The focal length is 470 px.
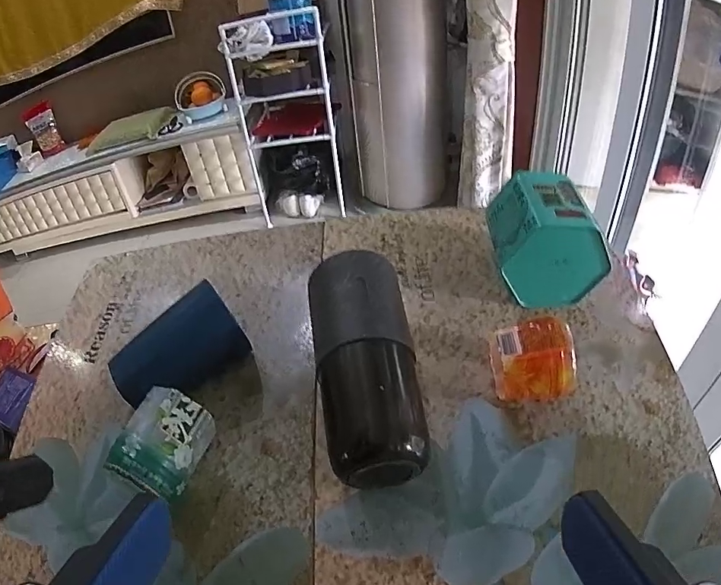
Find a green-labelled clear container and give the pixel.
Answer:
(160, 434)

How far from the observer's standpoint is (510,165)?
1.553 meters

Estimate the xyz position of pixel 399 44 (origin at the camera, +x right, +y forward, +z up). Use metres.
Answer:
(0.121, 1.370, 0.817)

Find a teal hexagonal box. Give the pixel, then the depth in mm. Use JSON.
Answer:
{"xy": [548, 248], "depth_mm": 374}

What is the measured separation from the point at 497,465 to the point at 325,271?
0.201 m

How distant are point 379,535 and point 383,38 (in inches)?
57.74

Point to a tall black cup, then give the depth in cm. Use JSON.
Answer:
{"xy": [366, 370], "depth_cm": 30.7}

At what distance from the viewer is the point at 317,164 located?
1752 millimetres

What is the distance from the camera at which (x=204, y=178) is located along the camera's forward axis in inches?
71.95

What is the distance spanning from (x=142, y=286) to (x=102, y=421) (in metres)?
0.182

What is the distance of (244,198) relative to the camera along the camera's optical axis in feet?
6.165

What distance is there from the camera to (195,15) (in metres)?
1.569

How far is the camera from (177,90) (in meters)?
1.694

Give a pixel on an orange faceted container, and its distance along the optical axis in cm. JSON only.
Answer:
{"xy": [533, 358], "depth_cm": 31.5}

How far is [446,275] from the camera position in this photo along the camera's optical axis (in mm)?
466

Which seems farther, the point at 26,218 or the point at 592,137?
the point at 26,218

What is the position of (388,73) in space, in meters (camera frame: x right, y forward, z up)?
(0.088, 1.446, 0.741)

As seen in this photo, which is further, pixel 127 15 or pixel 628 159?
pixel 127 15

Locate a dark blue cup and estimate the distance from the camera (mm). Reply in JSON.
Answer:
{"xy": [183, 351], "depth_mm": 359}

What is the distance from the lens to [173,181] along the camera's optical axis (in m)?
1.995

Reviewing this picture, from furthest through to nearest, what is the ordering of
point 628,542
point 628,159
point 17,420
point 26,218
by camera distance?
point 26,218 → point 628,159 → point 17,420 → point 628,542

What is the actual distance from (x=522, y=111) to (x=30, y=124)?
217.2 centimetres
